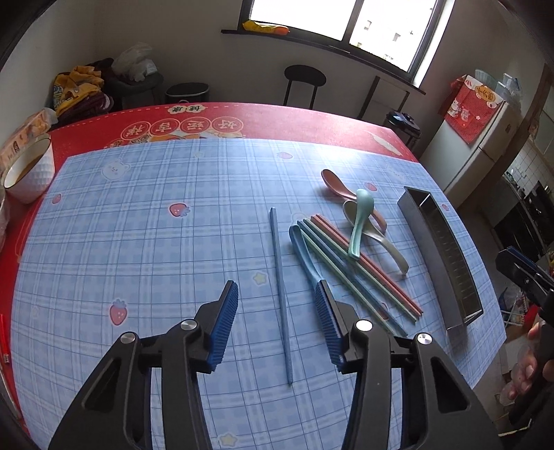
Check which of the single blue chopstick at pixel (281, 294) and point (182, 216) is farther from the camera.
Point (182, 216), it's more distant.

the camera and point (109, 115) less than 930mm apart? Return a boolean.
true

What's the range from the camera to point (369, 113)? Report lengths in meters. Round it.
The depth is 1.33m.

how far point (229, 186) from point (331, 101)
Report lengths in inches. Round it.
Around 51in, point to point.

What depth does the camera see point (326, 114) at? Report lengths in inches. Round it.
Approximately 23in.

